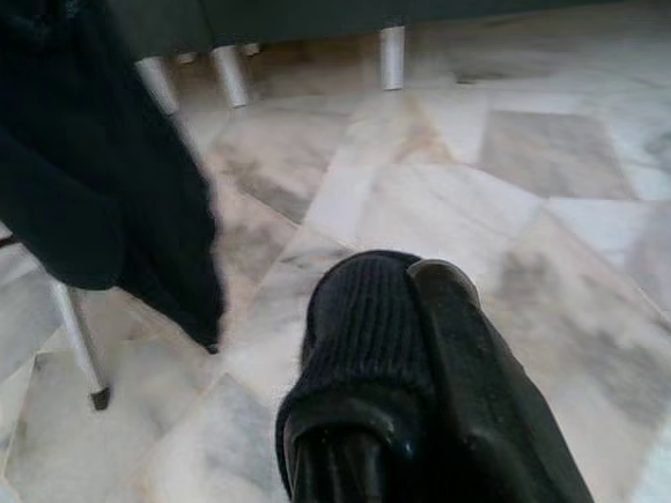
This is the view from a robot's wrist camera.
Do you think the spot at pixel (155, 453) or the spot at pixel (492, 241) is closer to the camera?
The spot at pixel (155, 453)
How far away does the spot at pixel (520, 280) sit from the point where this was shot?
32.7 inches
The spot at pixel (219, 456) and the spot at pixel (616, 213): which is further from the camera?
The spot at pixel (616, 213)
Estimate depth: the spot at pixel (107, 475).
28.0 inches
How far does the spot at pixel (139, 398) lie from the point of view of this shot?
30.8 inches
